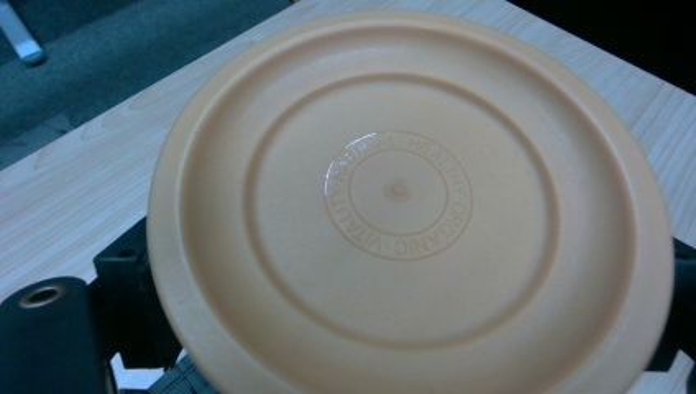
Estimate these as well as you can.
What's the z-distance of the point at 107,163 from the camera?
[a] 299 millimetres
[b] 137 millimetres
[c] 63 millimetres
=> [a]
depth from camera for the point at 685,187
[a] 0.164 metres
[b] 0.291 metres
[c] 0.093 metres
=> [b]
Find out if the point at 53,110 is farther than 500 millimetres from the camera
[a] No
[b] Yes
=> [b]
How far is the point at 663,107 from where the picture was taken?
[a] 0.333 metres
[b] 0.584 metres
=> [a]
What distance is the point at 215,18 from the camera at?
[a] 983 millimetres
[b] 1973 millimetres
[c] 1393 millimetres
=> [c]
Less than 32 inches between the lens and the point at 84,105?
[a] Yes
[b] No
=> [b]
